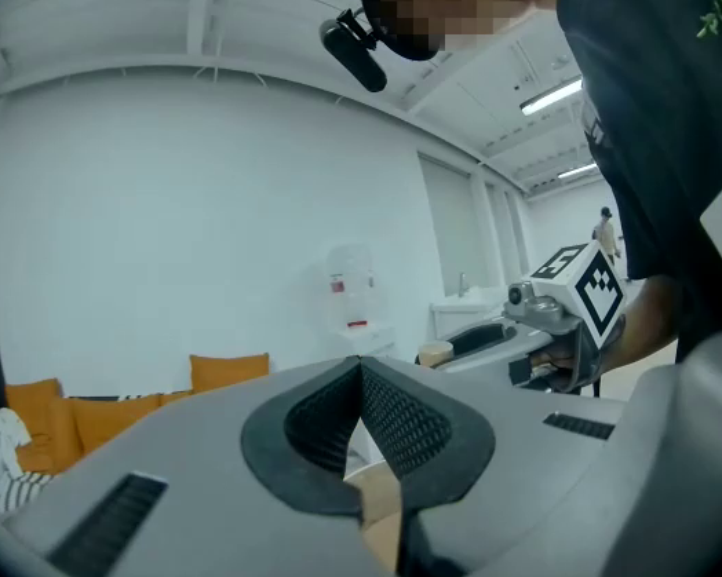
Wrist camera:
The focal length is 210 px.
<question>Range to point [389, 186], in metres? Tell me briefly.</question>
<answer>Estimated at 1.81 m.</answer>
<question>depth of point [178, 156]
(in metres) Answer in a sentence.</question>
<answer>It's 0.88 m away.</answer>
<question>what is distance of point [540, 223] to the camera
(in metres) Tell me briefly.</question>
<answer>Depth: 3.74 m.</answer>
<question>Could you figure out which of point [420, 294] and point [203, 233] is farther away? Tell me briefly.</question>
<answer>Probably point [420, 294].</answer>
<question>Compared with point [232, 143], is point [386, 241] farther from the camera? Answer yes or no.</question>
<answer>Yes.</answer>
<question>Any idea how far point [386, 241] is from point [178, 156], in metres? Tell me briefly.</question>
<answer>Roughly 1.67 m.</answer>
